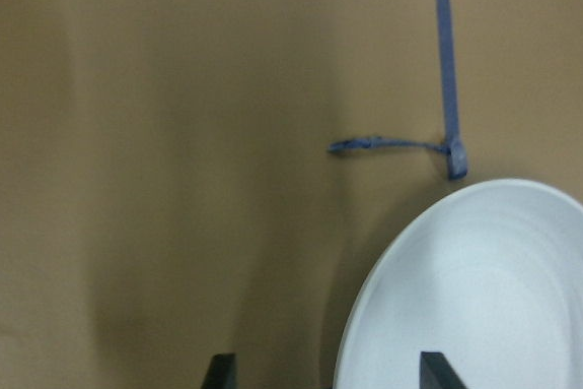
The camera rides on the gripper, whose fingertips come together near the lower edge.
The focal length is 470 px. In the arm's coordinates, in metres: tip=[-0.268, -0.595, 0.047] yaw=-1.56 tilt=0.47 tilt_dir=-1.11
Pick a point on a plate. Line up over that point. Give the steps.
Plate: at (496, 280)
Spot straight below the gripper: (275, 349)
Gap right in the image ≈ 0.127 m
Gap up in the image ≈ 0.024 m
Image right, in the arm's axes = (cos(yaw), sin(yaw)) = (cos(-1.56), sin(-1.56)) = (0.011, -1.000)
Image up, in the arm's axes = (-sin(yaw), cos(yaw)) = (1.000, 0.011)
Move = gap right · image right + gap up · image up = 0.127 · (0.011, -1.000) + 0.024 · (1.000, 0.011) = (0.025, -0.127) m
New position = tip + move = (-0.268, -0.595) + (0.025, -0.127) = (-0.243, -0.722) m
Length of the move = √(0.025² + (-0.127)²) = 0.129 m
Already lined up (within 0.02 m)? 0.129 ≥ 0.02, so no
